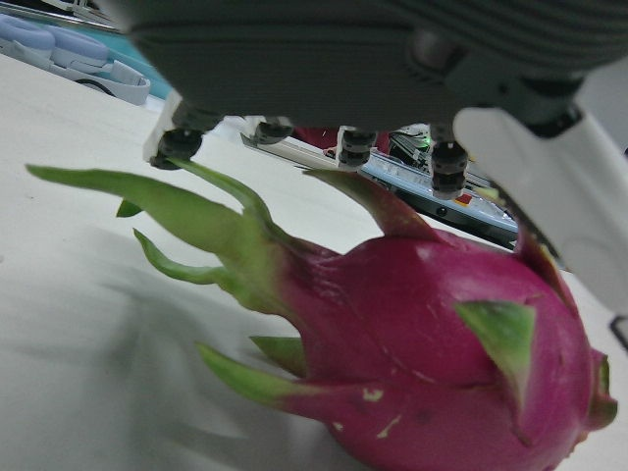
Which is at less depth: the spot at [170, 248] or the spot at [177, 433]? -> The spot at [177, 433] is closer to the camera.
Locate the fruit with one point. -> [421, 364]
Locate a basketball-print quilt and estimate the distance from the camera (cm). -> There isn't a basketball-print quilt in this view.
